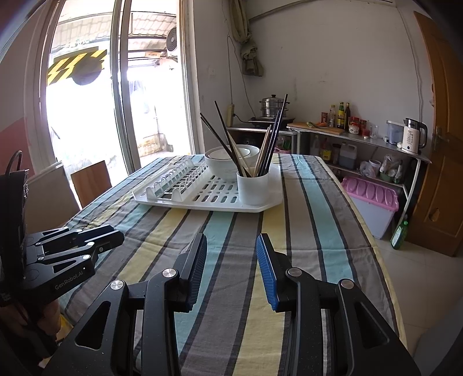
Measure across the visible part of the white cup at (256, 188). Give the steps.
Actual size ≈ 6.3 cm
Endpoints: (238, 188), (268, 188)
Size in pixels = 268 - 238 = 30 px
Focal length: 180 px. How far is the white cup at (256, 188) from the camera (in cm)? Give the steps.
Depth = focal length × actual size / size in pixels = 180 × 6.3 / 30 = 37.8 cm
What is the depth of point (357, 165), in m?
1.307
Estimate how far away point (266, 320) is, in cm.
16.6
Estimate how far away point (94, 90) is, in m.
0.839
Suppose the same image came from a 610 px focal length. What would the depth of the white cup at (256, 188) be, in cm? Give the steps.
Depth = focal length × actual size / size in pixels = 610 × 6.3 / 30 = 128.1 cm
